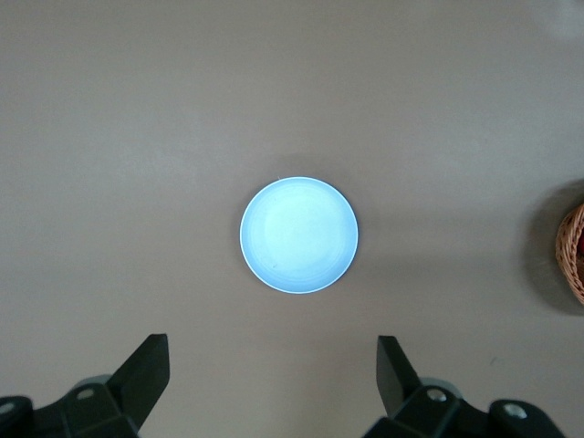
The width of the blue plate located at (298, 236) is 20 cm.
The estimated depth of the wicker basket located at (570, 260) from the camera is 56 cm.
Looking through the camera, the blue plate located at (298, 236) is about 62 cm away.
